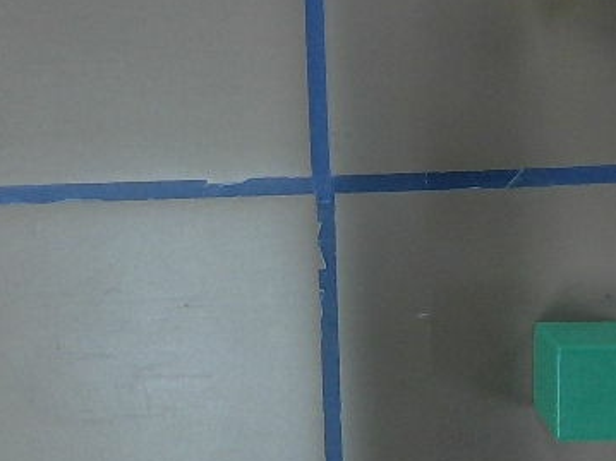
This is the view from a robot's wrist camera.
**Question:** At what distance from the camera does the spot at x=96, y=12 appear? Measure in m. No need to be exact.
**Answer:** around 0.42 metres

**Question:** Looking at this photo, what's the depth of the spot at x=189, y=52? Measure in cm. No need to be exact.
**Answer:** around 42 centimetres

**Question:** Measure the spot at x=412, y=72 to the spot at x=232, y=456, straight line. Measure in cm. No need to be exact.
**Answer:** around 24 centimetres

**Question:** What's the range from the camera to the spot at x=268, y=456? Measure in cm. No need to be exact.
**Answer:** around 45 centimetres

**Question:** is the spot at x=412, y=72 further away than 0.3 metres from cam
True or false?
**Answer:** true

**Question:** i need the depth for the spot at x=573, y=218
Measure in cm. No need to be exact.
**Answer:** around 43 centimetres

